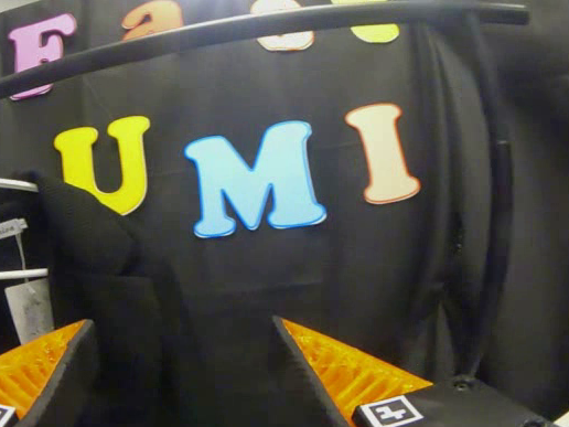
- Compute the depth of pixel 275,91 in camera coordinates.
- Roughly 0.953 meters.
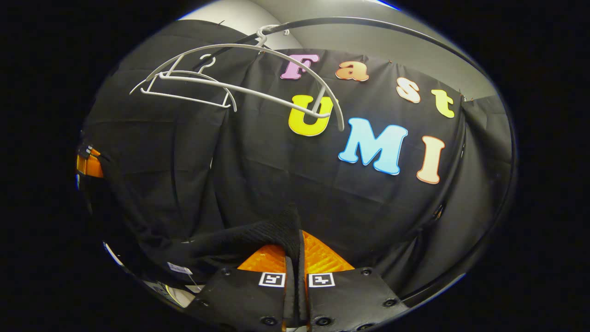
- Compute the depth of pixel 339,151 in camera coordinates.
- Roughly 0.786 meters.
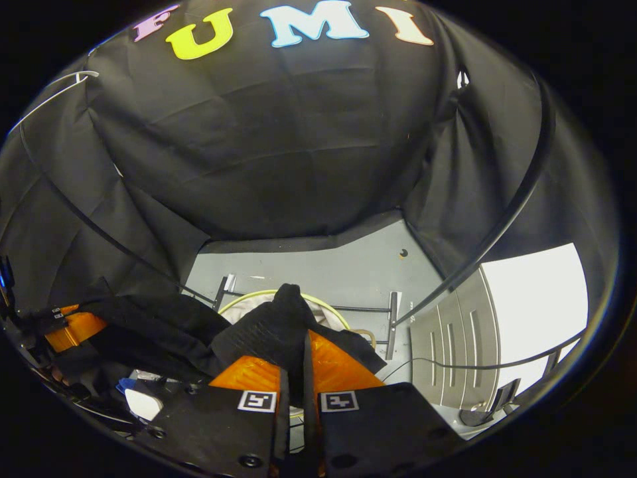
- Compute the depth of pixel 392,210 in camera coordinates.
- Roughly 1.181 meters.
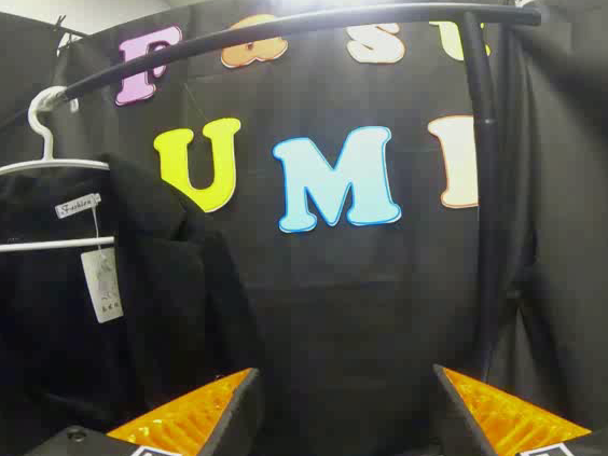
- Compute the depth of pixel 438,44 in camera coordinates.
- Roughly 0.894 meters.
